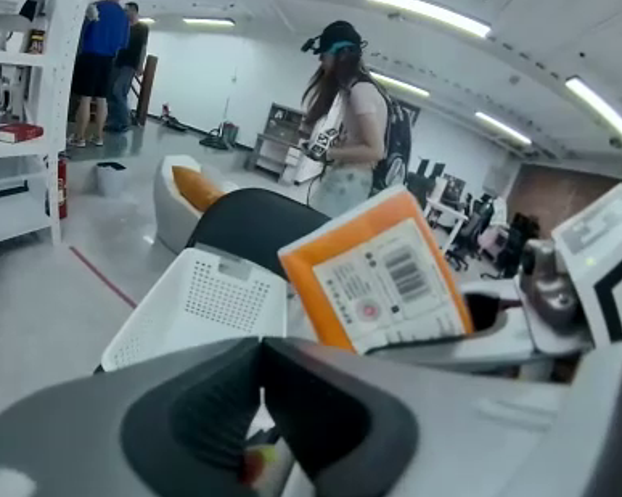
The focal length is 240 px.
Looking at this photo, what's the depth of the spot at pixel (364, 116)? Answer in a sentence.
In camera coordinates, the spot at pixel (364, 116) has a depth of 97 centimetres.
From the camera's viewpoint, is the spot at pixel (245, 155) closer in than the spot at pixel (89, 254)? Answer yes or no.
No
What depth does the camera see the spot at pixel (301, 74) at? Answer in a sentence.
The picture puts the spot at pixel (301, 74) at a depth of 358 centimetres.
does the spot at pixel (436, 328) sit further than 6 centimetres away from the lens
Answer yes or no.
Yes
